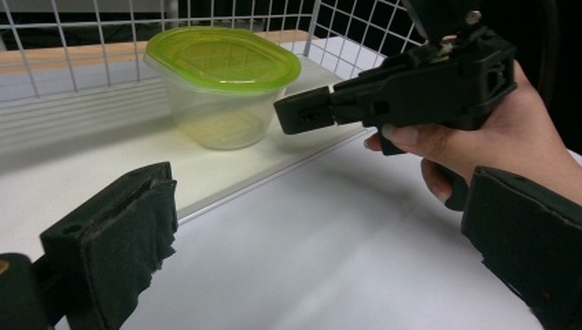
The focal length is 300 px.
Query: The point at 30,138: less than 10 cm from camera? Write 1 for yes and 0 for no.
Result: 0
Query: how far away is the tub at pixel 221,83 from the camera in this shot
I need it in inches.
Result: 7.3 in
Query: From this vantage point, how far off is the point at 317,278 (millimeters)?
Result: 181 mm
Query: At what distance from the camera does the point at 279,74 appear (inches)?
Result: 8.6 in
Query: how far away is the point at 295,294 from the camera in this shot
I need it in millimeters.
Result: 170 mm
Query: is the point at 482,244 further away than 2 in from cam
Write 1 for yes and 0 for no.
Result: 1
